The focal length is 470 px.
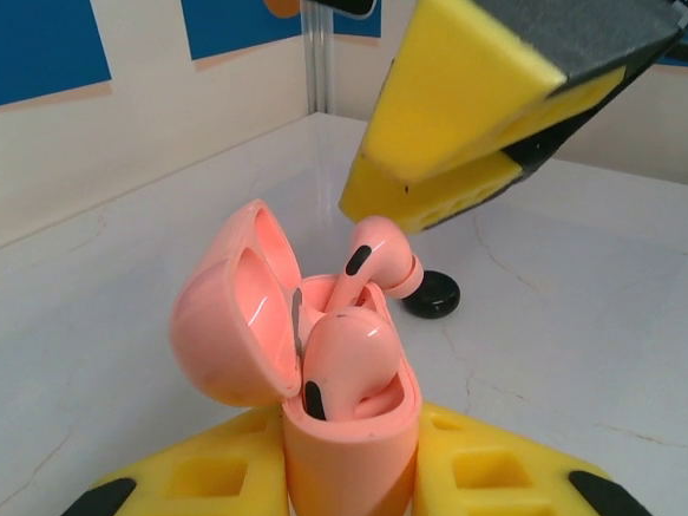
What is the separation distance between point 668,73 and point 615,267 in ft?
1.068

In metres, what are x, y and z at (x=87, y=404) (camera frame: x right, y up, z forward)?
(-0.175, -0.100, 0.315)

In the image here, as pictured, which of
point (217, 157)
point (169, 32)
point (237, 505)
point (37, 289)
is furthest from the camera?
point (217, 157)

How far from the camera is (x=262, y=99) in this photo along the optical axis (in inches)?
30.72

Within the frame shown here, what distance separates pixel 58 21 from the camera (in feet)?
1.624

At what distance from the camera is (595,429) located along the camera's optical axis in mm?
291

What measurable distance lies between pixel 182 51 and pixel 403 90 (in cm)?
63.0

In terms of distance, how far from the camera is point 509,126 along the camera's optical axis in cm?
10.4

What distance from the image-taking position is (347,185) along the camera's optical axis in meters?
0.135

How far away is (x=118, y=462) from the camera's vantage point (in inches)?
10.97

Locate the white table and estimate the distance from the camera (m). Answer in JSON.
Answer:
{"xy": [581, 326], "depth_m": 0.368}

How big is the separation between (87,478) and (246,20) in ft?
2.153

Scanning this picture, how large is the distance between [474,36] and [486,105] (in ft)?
0.044

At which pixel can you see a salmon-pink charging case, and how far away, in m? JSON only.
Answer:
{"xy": [348, 445], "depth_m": 0.062}

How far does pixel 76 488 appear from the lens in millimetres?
265

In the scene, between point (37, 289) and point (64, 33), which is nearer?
point (37, 289)

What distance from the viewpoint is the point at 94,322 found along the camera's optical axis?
1.257ft

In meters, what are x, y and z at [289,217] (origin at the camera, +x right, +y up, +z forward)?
(-0.061, 0.045, 0.525)

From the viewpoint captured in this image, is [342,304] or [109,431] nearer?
[342,304]
